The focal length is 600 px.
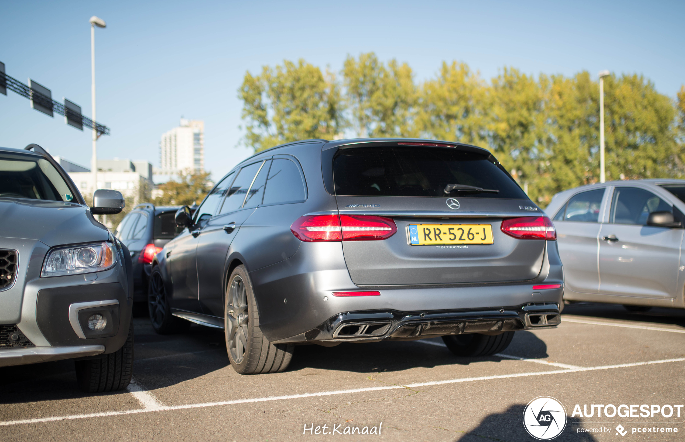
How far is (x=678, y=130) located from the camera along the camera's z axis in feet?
124

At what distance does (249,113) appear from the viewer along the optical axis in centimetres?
4644

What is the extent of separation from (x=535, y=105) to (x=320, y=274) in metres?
45.0

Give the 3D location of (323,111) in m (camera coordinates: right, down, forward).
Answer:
(-1.51, -8.72, 47.44)

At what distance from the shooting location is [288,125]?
4659cm

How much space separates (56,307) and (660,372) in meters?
4.20

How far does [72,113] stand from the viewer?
80.6 ft

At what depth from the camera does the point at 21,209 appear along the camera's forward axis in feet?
12.3

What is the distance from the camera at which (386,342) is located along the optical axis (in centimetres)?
618

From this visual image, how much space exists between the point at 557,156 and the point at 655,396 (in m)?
41.9

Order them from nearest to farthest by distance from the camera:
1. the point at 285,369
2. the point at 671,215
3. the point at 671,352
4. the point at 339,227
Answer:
the point at 339,227 < the point at 285,369 < the point at 671,352 < the point at 671,215

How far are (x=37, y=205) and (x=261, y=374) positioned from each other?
6.46 feet

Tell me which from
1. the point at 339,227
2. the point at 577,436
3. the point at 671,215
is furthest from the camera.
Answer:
the point at 671,215

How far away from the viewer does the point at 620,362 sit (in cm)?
486

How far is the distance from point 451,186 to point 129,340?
238cm

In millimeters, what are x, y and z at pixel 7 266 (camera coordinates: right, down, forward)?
(-1871, 255, 3326)

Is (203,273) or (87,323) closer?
(87,323)

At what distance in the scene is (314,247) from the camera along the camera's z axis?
365 cm

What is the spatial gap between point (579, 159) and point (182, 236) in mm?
40084

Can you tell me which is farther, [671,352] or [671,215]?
[671,215]

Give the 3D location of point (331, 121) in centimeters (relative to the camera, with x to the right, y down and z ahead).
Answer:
(-89, -813, 4853)

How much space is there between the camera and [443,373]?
4.55 m

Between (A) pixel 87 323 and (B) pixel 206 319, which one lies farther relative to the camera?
(B) pixel 206 319
